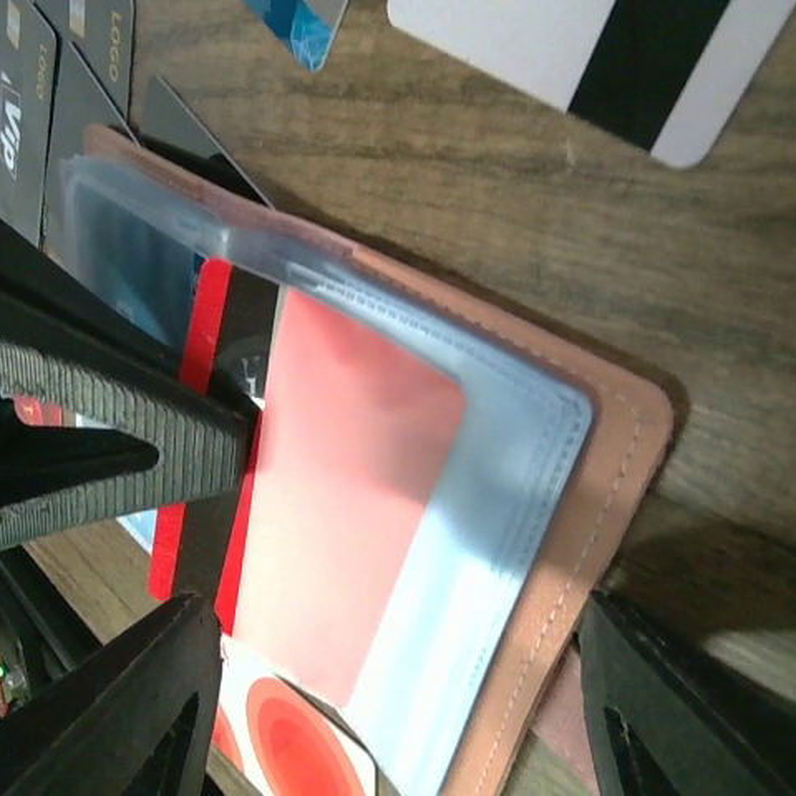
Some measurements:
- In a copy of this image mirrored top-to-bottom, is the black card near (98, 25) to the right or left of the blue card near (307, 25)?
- left
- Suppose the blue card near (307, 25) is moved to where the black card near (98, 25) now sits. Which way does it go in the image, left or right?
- left
